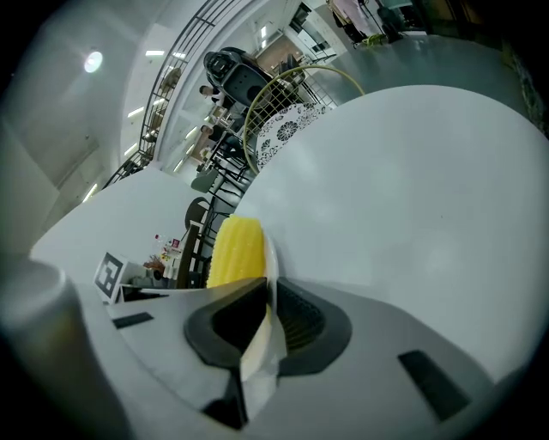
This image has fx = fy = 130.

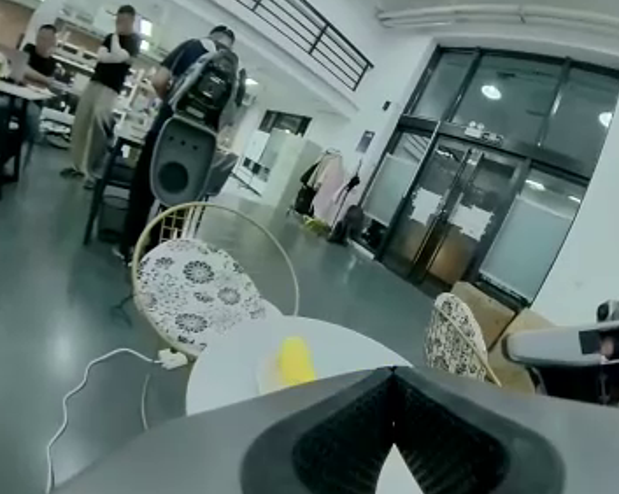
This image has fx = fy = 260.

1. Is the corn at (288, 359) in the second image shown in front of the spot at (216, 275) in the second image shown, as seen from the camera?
yes
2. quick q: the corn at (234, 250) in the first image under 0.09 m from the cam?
no
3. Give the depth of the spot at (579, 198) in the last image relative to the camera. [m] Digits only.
2.401
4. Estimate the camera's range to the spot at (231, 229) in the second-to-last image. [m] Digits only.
0.128
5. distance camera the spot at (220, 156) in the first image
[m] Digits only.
2.546
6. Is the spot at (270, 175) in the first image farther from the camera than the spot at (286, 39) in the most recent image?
no
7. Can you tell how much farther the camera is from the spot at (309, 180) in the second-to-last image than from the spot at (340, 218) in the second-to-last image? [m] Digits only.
0.044
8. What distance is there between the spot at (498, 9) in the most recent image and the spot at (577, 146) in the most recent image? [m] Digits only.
2.653
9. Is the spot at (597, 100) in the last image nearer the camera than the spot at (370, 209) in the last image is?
yes
